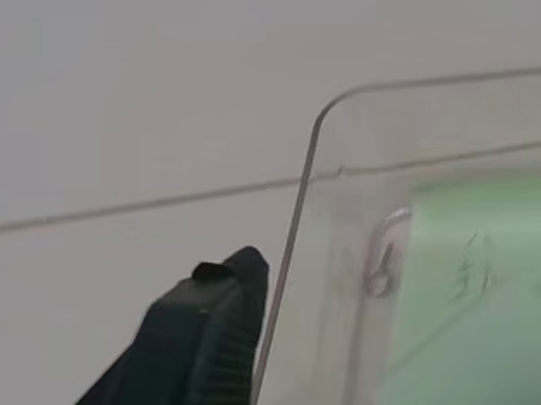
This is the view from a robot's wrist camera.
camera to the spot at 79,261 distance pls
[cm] 27.0 cm
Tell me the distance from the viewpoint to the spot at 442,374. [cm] 17.5 cm
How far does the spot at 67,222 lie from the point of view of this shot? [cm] 28.8 cm
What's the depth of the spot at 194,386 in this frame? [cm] 6.8 cm
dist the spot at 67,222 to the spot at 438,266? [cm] 15.9 cm
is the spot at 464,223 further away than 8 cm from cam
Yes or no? Yes
